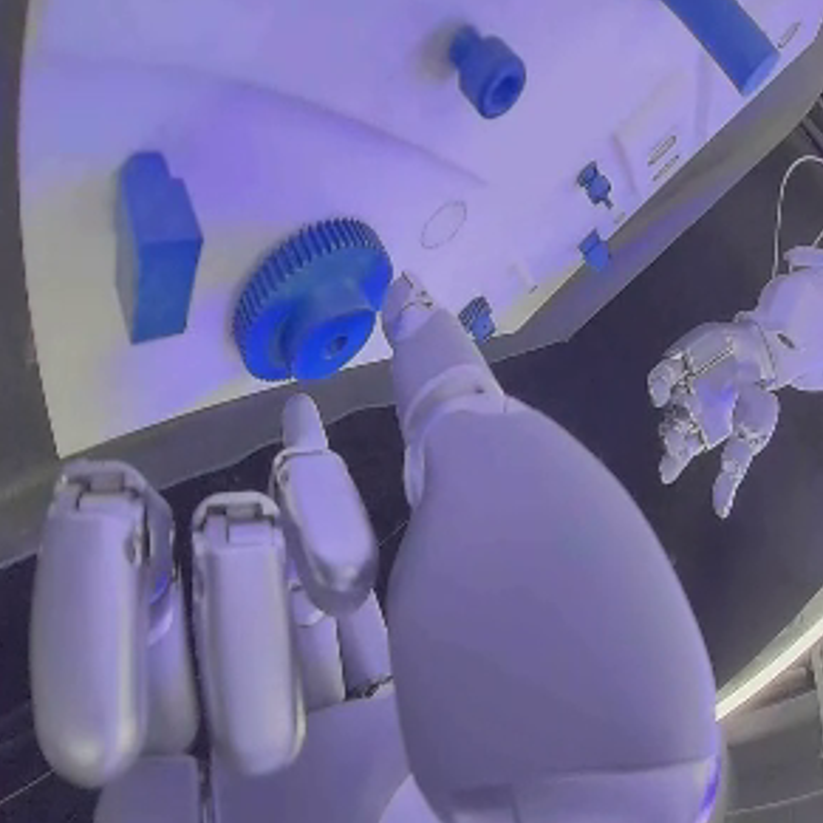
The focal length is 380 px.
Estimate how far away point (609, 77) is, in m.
0.112
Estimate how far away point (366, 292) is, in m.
0.129
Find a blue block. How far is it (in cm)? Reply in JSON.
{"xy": [159, 241], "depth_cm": 5.0}
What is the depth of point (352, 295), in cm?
11.7
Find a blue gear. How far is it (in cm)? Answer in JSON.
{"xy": [309, 301], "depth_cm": 11.3}
